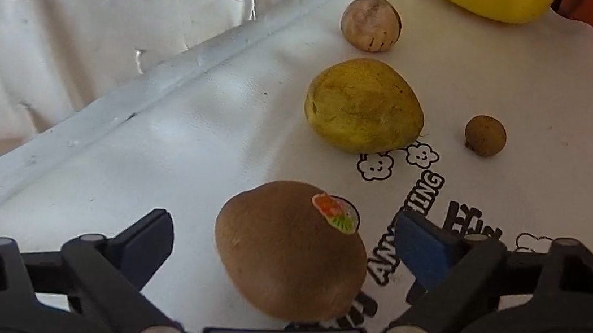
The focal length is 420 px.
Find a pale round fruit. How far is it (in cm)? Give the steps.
Position in the image: (371, 23)
Edges: (340, 23), (401, 23)
Apparent size = 401 - 340 = 61 px
Physical size ≈ 4.9 cm
Distance = focal length · physical size / apparent size = 420 · 4.9 / 61 = 33.7 cm
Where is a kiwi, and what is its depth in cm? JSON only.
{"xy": [291, 251], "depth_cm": 14.8}
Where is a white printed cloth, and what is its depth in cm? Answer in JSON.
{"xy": [562, 175], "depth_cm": 25.5}
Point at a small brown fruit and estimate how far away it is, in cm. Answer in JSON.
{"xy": [484, 136], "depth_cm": 25.3}
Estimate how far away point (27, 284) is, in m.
0.07
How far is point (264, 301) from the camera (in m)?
0.15
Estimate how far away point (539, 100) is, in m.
0.32
